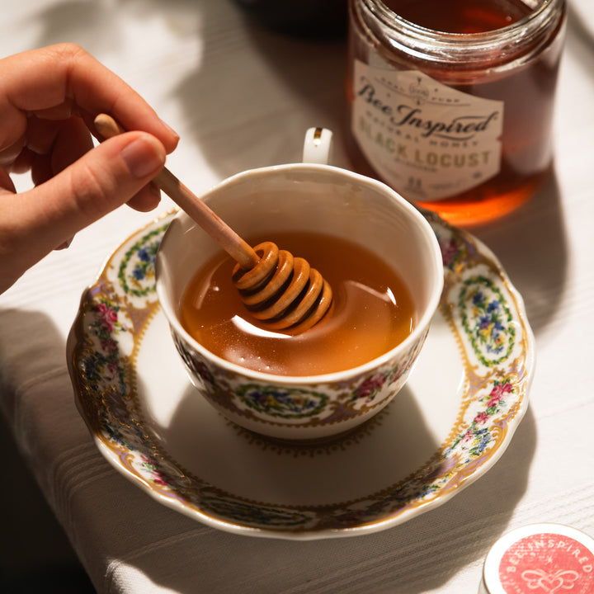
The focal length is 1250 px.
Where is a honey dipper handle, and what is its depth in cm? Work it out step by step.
Location: (192, 205)
Edge pixels: (96, 117), (255, 264)
Span in the image = sqrt((255 - 96)**2 + (264 - 117)**2) = 217 px
Actual span ~ 6.4 cm
Distance from the camera = focal length * actual span / span in the image = 1250 * 6.4 / 217 = 36.9 cm
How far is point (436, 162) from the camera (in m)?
0.435
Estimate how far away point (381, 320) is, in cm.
40.5
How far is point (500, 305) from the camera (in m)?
0.404
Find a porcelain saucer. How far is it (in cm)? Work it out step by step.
Location: (308, 474)
Edge pixels: (81, 412), (526, 405)
Span in the image = sqrt((526 - 81)**2 + (412 - 405)**2) = 445 px
Actual span ~ 13.6 cm
Distance from the camera = focal length * actual span / span in the image = 1250 * 13.6 / 445 = 38.2 cm
